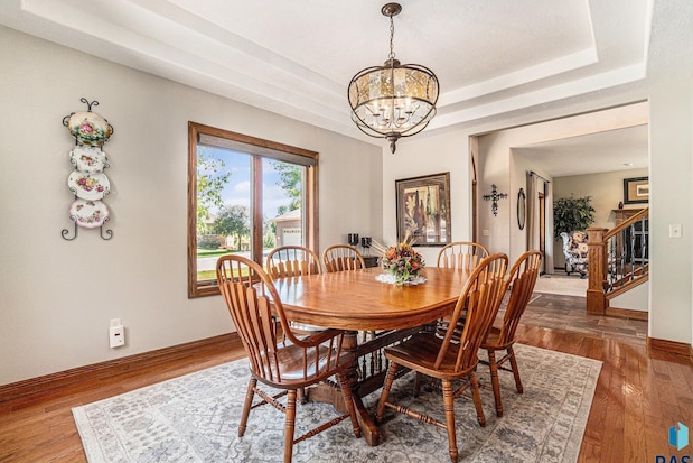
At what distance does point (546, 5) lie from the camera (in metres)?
2.35

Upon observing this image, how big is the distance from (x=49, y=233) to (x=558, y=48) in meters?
4.29

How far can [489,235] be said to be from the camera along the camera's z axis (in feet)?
19.7

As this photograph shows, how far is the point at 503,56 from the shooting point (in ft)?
10.1

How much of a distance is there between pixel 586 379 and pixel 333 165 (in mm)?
3435

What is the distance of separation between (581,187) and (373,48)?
29.1 feet

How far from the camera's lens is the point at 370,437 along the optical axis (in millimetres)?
1669

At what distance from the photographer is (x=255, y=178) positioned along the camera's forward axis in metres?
3.65

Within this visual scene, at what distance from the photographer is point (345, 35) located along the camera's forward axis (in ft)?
8.96

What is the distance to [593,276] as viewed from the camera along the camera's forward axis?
4462mm

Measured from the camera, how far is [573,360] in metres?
2.78

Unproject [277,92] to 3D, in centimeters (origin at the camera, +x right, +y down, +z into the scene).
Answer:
(-71, -142, 344)

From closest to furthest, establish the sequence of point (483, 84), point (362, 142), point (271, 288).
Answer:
point (271, 288) → point (483, 84) → point (362, 142)

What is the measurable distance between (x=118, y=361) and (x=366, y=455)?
2148 mm

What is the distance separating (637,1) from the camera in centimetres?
214

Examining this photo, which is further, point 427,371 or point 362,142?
point 362,142

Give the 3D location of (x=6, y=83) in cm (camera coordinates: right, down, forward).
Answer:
(-222, -96, 221)

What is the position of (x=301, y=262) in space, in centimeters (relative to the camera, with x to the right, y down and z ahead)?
(-38, 27, 285)

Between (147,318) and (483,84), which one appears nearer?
(147,318)

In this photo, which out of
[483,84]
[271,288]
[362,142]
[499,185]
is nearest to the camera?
[271,288]

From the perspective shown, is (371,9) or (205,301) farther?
(205,301)

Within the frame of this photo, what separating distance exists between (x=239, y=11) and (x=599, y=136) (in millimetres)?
5905

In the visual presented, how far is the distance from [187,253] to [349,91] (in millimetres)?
2007
